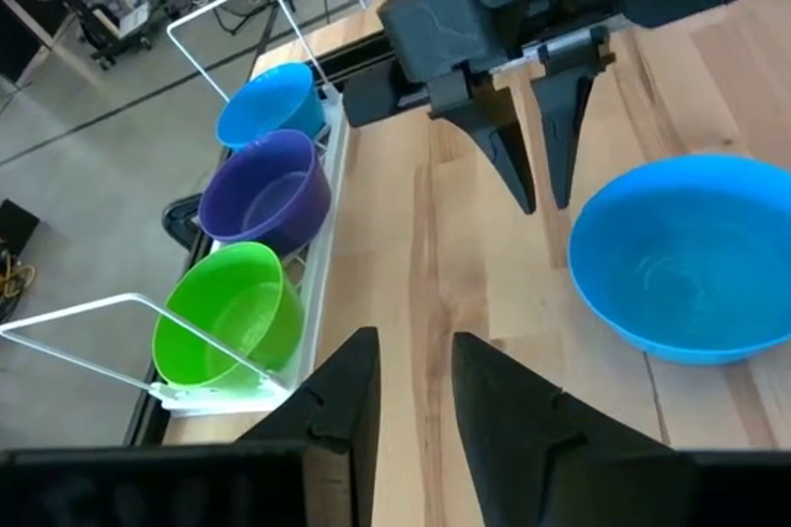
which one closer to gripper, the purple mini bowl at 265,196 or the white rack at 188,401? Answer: The white rack.
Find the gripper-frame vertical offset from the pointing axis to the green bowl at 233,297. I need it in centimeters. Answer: 10.7 centimeters down.
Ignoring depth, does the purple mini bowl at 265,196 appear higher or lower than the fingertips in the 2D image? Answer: Higher.
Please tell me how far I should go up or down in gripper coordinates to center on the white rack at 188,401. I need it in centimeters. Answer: 16.5 centimeters down.
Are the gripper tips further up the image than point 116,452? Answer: Yes.
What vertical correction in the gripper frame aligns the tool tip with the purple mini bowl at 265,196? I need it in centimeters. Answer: 3.6 centimeters down.
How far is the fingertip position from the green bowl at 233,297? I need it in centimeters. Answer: 32.5 centimeters.
